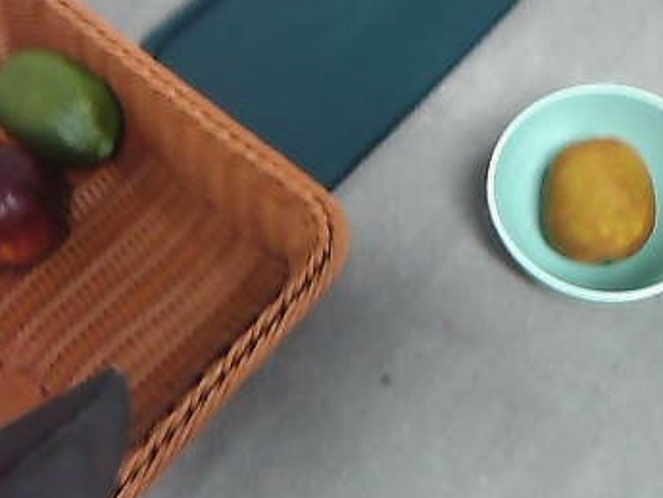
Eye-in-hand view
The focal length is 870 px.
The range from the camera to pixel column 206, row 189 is 508 millimeters.
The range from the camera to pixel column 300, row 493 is 458 millimeters.
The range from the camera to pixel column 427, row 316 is 480 millimeters.
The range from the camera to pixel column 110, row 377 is 125 millimeters.
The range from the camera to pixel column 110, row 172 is 535 millimeters.
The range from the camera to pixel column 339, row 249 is 438 millimeters.
